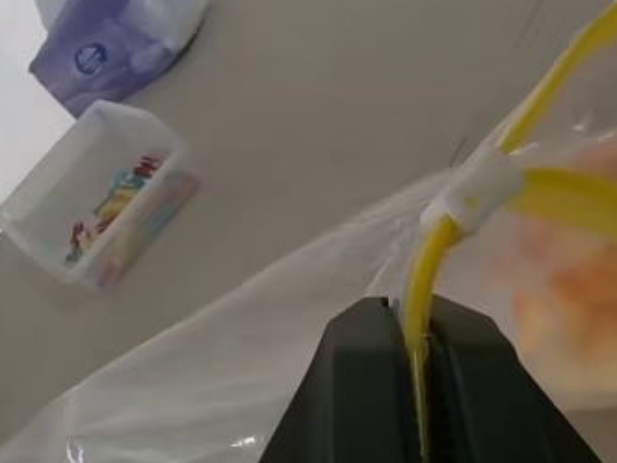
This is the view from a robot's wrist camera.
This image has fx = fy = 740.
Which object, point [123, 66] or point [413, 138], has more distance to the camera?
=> point [123, 66]
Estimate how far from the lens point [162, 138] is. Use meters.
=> 0.431 meters
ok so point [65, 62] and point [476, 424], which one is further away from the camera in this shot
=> point [65, 62]
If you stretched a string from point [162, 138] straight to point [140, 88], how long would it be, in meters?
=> 0.178 meters
